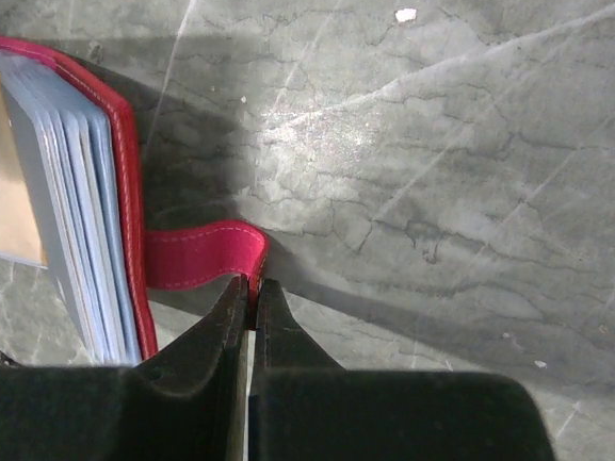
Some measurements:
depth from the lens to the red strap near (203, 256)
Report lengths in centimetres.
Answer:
15.7
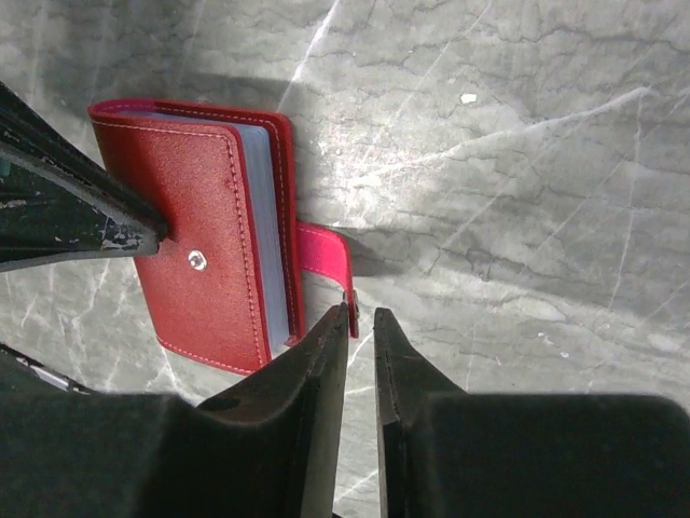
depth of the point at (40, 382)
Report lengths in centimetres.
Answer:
36.0
